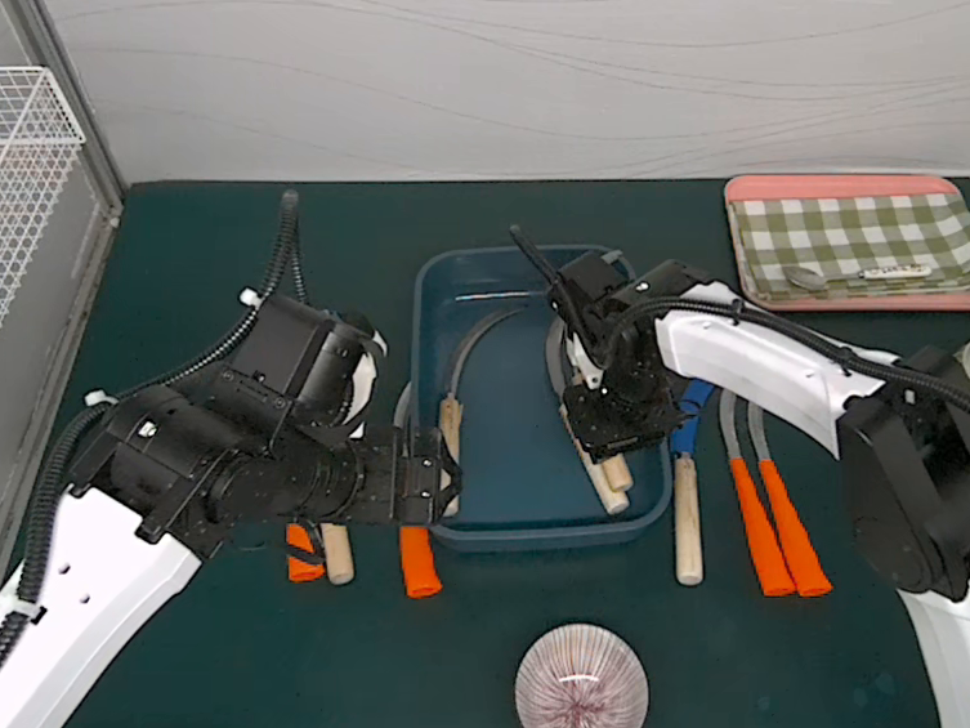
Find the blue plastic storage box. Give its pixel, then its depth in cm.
(486, 343), 107.9 cm
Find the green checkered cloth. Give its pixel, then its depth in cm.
(823, 248), 116.8 cm
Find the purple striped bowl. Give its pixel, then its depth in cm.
(582, 691), 82.5 cm
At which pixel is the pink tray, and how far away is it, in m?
(741, 188), 1.215 m
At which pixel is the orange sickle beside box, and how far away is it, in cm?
(420, 570), 89.5 cm
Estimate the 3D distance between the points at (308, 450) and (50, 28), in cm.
73.7
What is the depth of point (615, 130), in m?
1.204
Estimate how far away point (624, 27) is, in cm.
109.2
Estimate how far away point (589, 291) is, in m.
0.804
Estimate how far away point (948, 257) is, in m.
1.157
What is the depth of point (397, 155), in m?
1.222
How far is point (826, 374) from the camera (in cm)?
60.5
